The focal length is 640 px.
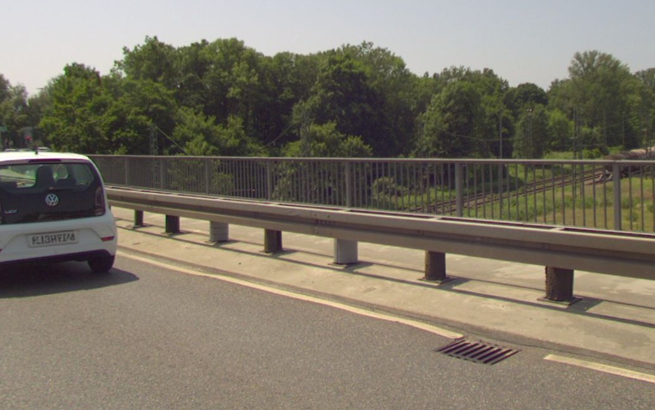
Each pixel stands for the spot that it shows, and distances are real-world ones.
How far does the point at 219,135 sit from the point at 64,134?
18.3m

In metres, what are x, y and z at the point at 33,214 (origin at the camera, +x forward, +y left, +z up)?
(6.09, 2.73, -0.07)

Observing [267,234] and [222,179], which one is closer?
[267,234]

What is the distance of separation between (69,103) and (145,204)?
76.5 metres

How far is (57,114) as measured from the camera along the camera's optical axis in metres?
76.2

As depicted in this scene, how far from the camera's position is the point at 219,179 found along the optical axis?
1417 centimetres

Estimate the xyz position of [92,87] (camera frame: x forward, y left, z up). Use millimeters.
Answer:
(76509, 28214, 13794)

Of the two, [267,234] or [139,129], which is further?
[139,129]

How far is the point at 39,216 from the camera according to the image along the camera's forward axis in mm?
6155

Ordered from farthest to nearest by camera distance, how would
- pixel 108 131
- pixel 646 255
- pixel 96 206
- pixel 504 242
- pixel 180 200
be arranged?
pixel 108 131 → pixel 504 242 → pixel 646 255 → pixel 180 200 → pixel 96 206

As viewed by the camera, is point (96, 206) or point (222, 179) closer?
point (96, 206)

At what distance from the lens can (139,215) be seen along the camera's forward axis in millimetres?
6804

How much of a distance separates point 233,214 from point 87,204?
2.54 metres

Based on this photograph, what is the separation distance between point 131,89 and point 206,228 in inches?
2862

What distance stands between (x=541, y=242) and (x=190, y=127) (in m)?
44.6

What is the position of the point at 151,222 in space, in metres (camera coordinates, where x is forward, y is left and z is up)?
(6.85, 1.86, -0.17)

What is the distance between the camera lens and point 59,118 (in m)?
73.3

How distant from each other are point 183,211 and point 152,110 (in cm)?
7213

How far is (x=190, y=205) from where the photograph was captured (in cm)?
920

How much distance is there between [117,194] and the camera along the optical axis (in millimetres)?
6660

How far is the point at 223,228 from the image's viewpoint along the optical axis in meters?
9.28

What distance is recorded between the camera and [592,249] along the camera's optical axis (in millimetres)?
48884

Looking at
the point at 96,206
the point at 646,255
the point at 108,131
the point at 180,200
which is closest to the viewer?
the point at 96,206
